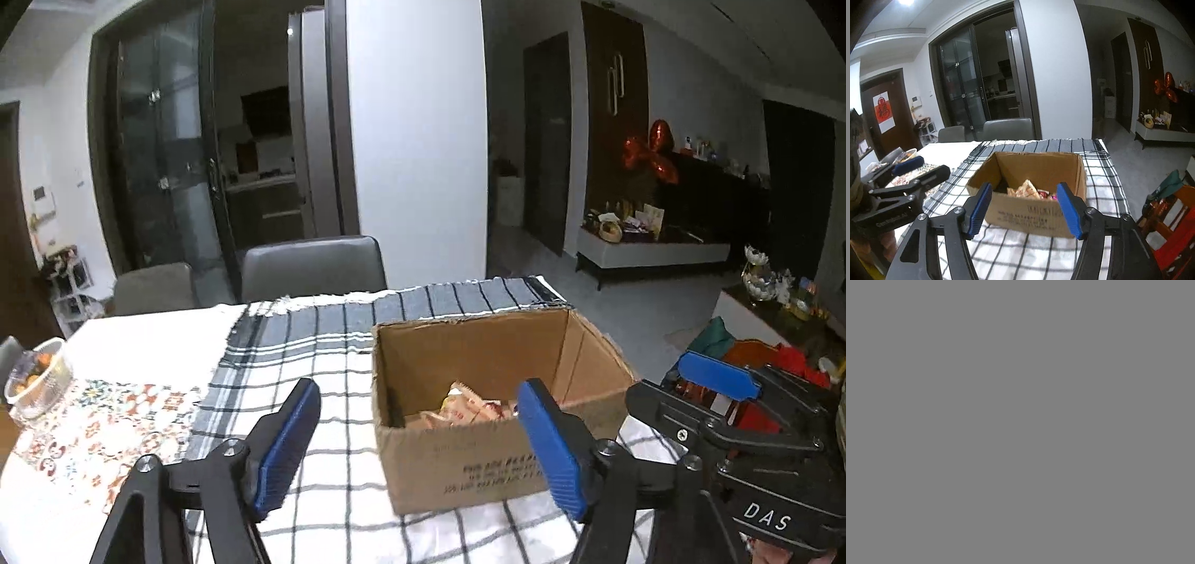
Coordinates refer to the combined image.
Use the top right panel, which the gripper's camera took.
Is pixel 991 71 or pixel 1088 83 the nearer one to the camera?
pixel 1088 83

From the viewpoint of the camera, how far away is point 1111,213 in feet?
0.891

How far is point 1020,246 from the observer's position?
0.821 ft

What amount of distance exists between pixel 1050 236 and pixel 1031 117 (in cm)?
144.7

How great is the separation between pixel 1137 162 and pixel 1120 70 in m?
2.109

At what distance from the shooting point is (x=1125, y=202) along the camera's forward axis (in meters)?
0.279

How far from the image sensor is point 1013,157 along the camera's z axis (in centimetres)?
35.2

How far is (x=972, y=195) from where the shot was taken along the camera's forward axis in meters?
0.252

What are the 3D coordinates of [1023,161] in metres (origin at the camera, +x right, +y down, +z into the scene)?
(-0.003, 0.034, 0.350)

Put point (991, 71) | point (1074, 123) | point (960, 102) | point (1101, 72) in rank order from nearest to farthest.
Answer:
point (1074, 123)
point (960, 102)
point (1101, 72)
point (991, 71)

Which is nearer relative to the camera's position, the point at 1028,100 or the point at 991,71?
the point at 1028,100

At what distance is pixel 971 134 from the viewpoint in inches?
78.12

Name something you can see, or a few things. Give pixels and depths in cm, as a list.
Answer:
- open cardboard box (1029, 212): 22.0 cm
- black-and-white checked cloth (1102, 172): 41.9 cm

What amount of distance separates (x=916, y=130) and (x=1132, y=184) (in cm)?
332.8

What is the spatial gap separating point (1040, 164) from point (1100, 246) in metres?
0.289

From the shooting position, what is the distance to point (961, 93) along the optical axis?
5.472ft

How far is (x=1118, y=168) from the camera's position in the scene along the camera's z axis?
136.5 centimetres

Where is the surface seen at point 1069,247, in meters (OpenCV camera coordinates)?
(0.101, 0.224, 0.227)
